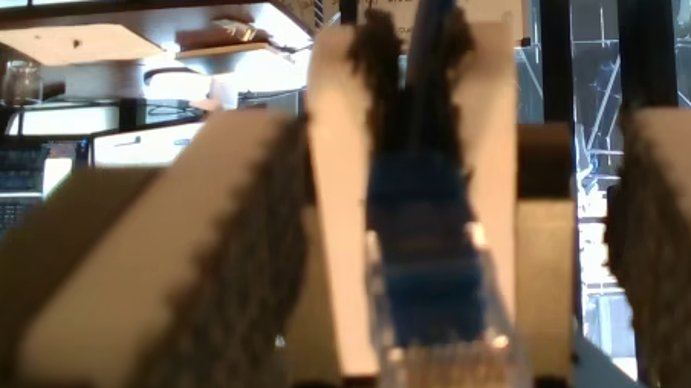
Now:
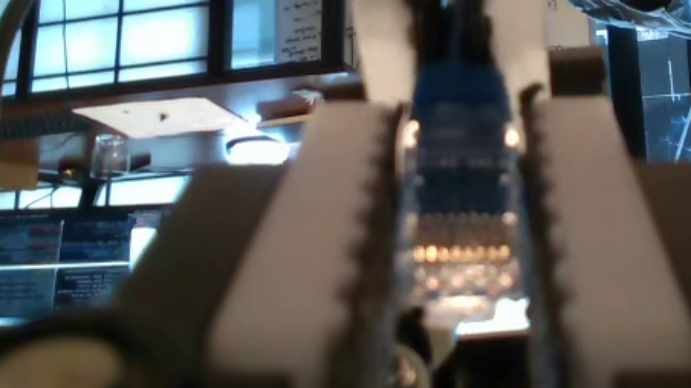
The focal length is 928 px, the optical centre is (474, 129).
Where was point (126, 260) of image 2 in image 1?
[39, 191]
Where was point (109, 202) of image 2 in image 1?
[22, 131]
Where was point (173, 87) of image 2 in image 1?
[88, 13]
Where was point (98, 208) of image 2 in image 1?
[10, 137]
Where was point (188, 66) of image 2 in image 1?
out of view
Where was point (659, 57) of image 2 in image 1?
[590, 2]
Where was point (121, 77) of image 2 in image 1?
[35, 1]
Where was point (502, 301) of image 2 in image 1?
moved
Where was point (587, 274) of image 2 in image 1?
moved
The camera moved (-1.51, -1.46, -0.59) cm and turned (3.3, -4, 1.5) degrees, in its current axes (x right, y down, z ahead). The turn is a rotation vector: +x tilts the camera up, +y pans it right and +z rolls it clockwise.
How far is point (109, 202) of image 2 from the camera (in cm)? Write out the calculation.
Same point in image 1: (22, 131)
Lens distortion: small
Corrected for the turn = (22, 131) rotated by (-3.3, 4, -1.5) degrees = (100, 194)
Shift in x = 100 − 109 = -9 px, too small to triangulate
Estimated depth ≈ 214.7 cm
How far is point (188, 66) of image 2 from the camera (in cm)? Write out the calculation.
Same point in image 1: out of view, so can't triangulate
Estimated depth ≈ 221.6 cm
